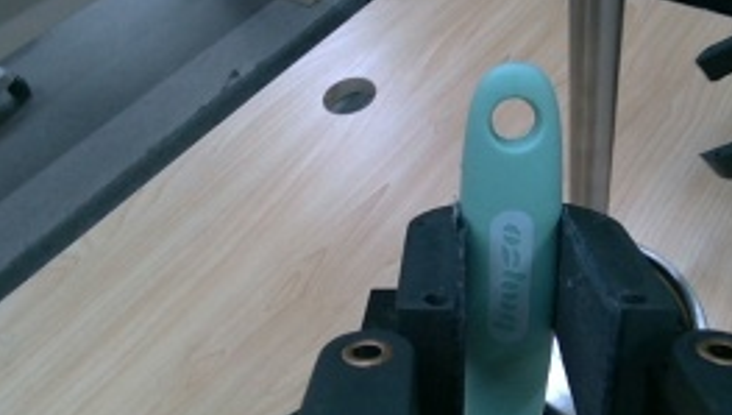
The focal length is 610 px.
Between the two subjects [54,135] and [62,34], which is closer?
[54,135]

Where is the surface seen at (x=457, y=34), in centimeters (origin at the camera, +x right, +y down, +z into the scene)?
(8.9, -16.5, 57.5)

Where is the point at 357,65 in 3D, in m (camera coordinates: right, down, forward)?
(-0.006, -0.134, 0.581)

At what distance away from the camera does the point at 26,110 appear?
1673 millimetres

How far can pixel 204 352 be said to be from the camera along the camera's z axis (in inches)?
16.68

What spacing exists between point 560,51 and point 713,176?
186mm

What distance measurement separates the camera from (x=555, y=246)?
106 millimetres

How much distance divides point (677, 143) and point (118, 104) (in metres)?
1.44

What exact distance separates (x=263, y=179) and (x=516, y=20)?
27.9 centimetres

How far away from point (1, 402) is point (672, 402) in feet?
1.58

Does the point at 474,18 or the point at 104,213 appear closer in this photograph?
the point at 474,18

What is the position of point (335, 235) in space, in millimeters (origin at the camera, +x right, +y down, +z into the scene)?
(-21, 21, 458)

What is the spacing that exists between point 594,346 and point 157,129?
4.941 feet

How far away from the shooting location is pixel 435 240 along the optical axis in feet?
0.31

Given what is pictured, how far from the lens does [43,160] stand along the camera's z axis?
1514 millimetres

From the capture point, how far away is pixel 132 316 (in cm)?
46.1

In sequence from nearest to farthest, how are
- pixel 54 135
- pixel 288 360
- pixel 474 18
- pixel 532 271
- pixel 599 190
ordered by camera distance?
pixel 532 271
pixel 599 190
pixel 288 360
pixel 474 18
pixel 54 135

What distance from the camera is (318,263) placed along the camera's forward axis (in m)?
0.45

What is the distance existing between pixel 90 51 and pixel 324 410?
1.93 metres

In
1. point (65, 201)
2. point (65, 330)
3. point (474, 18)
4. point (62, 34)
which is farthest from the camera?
point (62, 34)

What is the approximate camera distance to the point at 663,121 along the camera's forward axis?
0.44 m

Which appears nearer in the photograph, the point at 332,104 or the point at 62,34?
the point at 332,104

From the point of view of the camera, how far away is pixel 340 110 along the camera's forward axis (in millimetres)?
546
